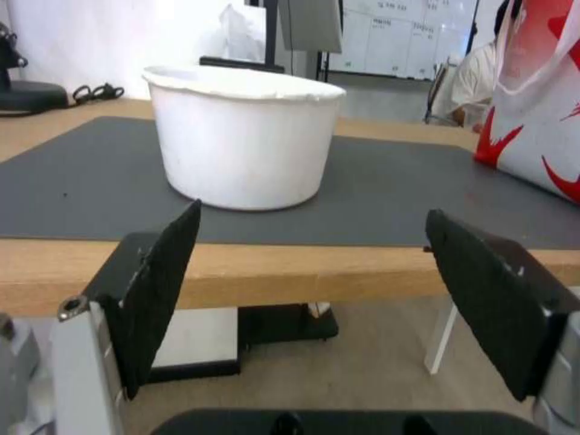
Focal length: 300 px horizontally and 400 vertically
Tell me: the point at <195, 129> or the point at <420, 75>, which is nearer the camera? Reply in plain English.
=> The point at <195, 129> is in front.
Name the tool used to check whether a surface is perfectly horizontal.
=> A spirit level
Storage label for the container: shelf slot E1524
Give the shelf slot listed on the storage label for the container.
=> The container's shelf slot is E1524.
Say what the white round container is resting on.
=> The white round container is resting on a dark grey mat on the table.
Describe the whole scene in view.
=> A gripper with two dark, angled fingers faces a wooden-edged table with a dark grey mat on top. A white round tub sits on the mat, with a white and red bag to the right. Behind the table are a whiteboard with writing and part of a person in light clothing.
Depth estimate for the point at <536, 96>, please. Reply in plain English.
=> The point at <536, 96> sits about 44.1 cm away.
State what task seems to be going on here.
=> The gripper, with its fingers open, seems to be facing a white container on a table, perhaps to pick something up or put something down, but the exact task isn't clear.
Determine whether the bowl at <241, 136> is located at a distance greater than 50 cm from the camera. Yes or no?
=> No.
